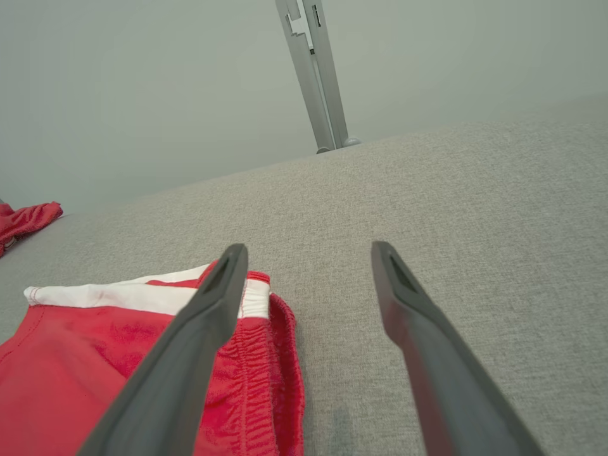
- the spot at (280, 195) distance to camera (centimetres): 35
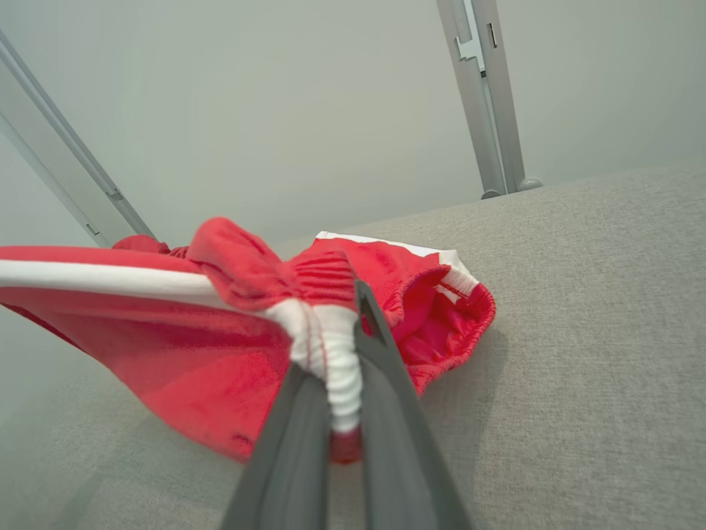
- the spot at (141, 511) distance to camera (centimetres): 24
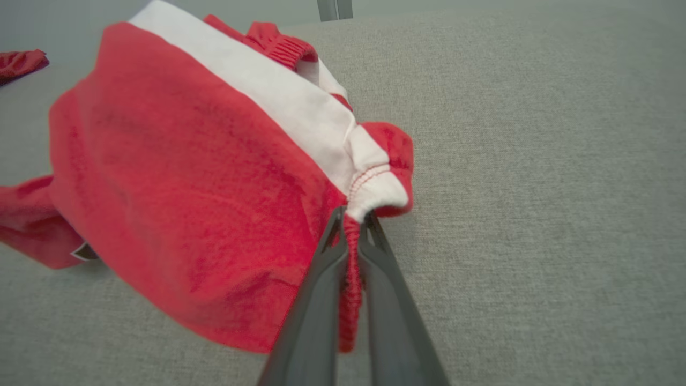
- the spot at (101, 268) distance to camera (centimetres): 15
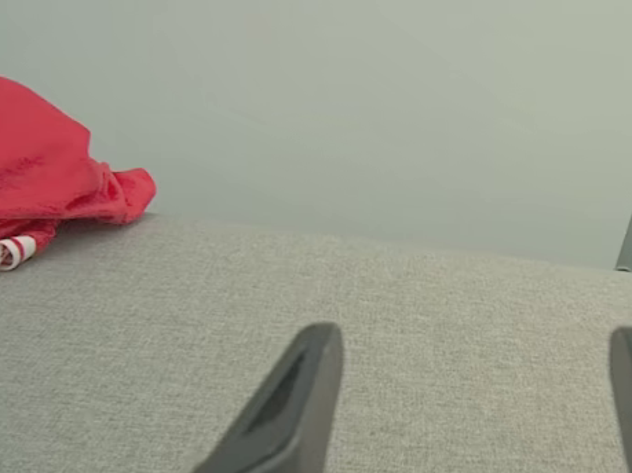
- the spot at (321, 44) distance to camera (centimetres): 71
